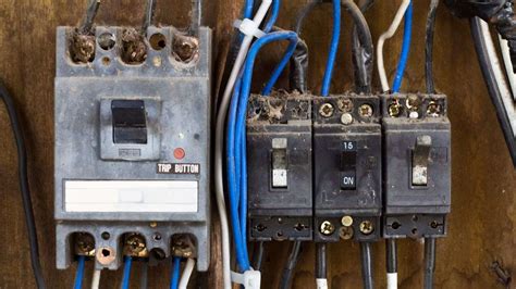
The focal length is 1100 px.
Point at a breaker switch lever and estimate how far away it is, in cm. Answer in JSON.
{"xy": [421, 160], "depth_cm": 75.3}
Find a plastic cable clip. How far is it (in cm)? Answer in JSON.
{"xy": [249, 27], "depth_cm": 74.0}
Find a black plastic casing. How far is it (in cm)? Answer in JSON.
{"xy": [298, 189], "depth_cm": 75.2}
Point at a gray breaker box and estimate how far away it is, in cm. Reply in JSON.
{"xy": [131, 162], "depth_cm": 71.6}
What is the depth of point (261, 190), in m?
0.752
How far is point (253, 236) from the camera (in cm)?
75.9
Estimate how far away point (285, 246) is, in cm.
80.4
